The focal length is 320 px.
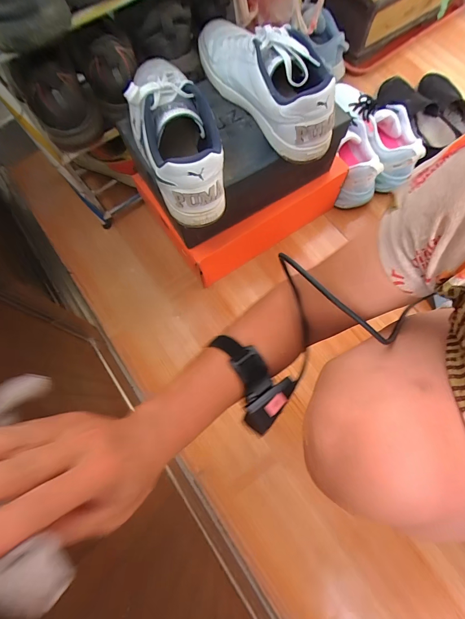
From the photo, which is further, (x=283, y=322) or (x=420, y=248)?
(x=283, y=322)

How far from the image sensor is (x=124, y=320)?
2.211ft

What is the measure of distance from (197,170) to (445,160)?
0.243 metres

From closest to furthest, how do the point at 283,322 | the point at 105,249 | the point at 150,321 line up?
the point at 283,322, the point at 150,321, the point at 105,249

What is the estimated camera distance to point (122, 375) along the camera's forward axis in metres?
0.610

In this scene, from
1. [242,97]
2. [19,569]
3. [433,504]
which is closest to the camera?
[19,569]

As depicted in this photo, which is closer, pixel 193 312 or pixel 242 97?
pixel 242 97

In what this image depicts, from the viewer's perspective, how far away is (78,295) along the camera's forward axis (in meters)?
0.690

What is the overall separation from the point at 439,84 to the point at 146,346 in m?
0.976

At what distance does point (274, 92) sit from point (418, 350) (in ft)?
1.191

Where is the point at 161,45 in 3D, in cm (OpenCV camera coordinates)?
(-11.8, -43.7, 52.3)

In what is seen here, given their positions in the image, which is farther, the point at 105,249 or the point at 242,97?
the point at 105,249

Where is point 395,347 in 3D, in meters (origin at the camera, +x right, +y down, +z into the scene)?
(0.145, 0.034, 0.280)

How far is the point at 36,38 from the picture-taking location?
37.5 centimetres

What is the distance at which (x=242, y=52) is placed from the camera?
43.4cm

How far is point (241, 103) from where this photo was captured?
50.5cm

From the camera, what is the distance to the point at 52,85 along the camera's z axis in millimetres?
459

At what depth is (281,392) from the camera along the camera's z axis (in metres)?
0.345

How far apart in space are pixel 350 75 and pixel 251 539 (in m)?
1.081

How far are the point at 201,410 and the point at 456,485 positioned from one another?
0.209 meters

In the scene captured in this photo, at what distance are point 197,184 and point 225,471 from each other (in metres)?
0.483

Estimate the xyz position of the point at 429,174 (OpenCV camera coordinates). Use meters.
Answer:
(0.143, -0.098, 0.230)

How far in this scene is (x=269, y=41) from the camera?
41.5 cm
